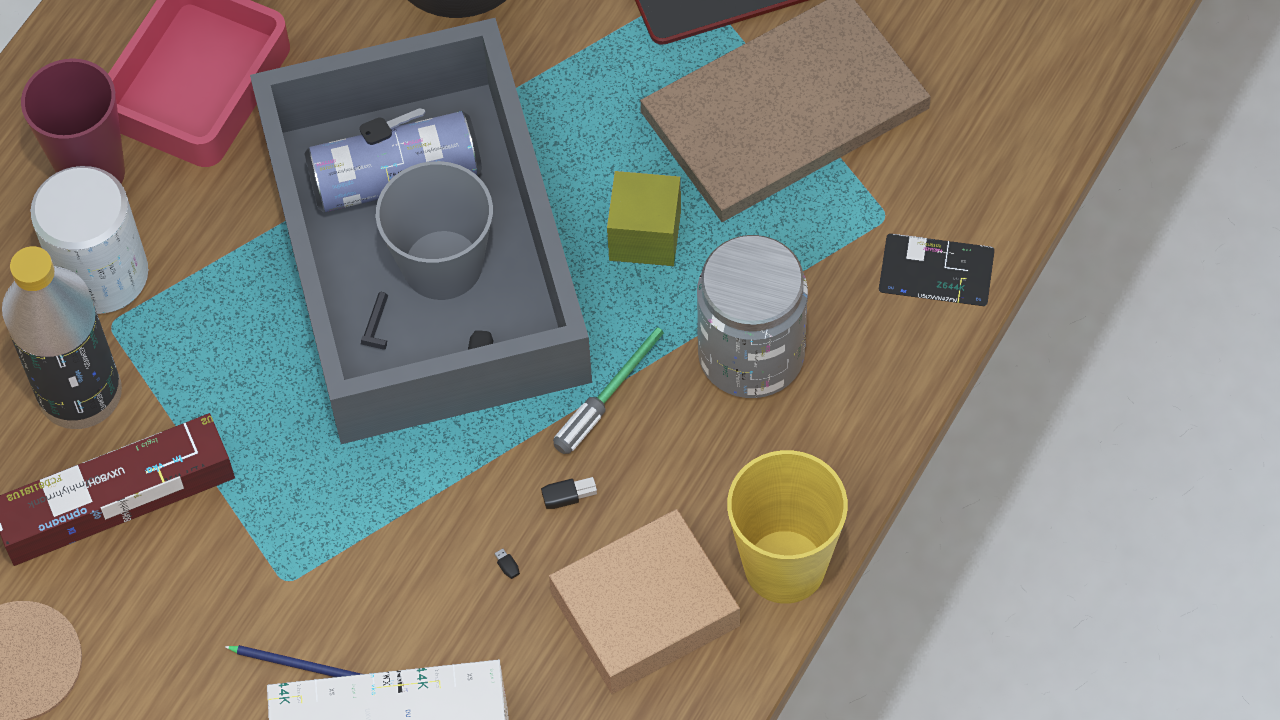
Can you see whether the cup at (75, 116) or the point at (1112, 611) is farther from the camera? Tell me briefly. The point at (1112, 611) is the more distant one.
How far is the point at (1003, 349) from where the picture was taken? Tell me briefly. Looks like 10.9 feet.
The key at (384, 128) is how far from the camera? Tell me briefly. Somewhere near 8.4 feet.
Has the jar at (751, 316) got more than 10 feet of space between it and the camera? (yes/no) no
How far into the scene is the can at (92, 234), counting from the camera? Tell me briefly. 8.1 feet from the camera.
If I'm looking through this camera, how far away is the point at (793, 153)? Tell me briefly. About 8.5 feet from the camera.
